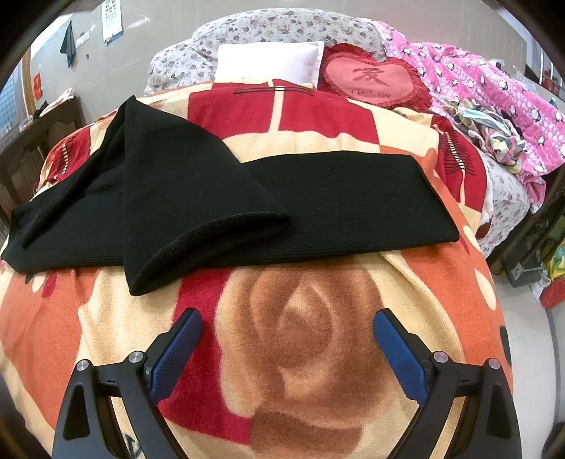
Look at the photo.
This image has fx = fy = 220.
Find the distance between the spot at pixel 291,127 and the camera. (Unit: inches) Answer in JSON.
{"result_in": 8.2}
Depth estimate for the spot at pixel 143,370, please. (Unit: inches) Answer in JSON.
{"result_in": 2.4}
How big is the depth gap between the spot at pixel 141,142 and the spot at pixel 207,326 in inches? Answer in JSON.
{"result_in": 3.0}
What distance is the spot at pixel 357,349 from the camera at in inches? Answer in JSON.
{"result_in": 4.1}
Tell me the distance from the viewpoint to the spot at pixel 175,353. (Unit: inches) Answer in JSON.
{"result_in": 3.1}
depth of the spot at pixel 345,167
(Unit: inches) Answer in JSON.
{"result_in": 6.9}
